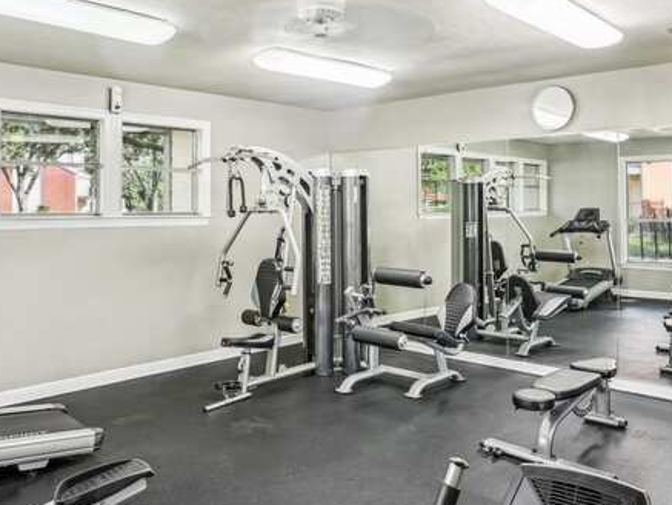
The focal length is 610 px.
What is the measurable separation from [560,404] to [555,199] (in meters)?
2.46

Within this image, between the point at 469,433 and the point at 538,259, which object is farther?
the point at 538,259

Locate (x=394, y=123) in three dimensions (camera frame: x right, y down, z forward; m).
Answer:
(0.57, -1.25, 5.97)

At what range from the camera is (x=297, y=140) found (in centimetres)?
616

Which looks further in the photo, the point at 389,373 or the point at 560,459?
the point at 389,373

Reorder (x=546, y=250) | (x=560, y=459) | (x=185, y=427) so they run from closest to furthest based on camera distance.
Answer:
(x=560, y=459), (x=185, y=427), (x=546, y=250)

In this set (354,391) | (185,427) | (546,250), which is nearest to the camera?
(185,427)

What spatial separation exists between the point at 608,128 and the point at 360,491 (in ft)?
11.0

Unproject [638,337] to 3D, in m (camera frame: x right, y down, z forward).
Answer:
(2.33, 0.66, 4.75)

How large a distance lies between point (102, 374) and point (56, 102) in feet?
6.80

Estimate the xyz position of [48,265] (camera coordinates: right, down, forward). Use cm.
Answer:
(-210, 10, 438)

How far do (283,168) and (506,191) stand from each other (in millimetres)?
2000

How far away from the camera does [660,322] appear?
15.4ft

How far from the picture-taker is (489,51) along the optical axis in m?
4.03

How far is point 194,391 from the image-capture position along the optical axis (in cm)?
444

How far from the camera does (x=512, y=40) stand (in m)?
3.77

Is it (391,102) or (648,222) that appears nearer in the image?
(648,222)

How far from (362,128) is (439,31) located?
2724 millimetres

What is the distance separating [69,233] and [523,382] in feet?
11.9

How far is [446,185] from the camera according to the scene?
19.3 feet

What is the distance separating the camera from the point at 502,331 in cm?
556

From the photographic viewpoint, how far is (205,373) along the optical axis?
4962 millimetres

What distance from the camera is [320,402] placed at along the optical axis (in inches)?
166
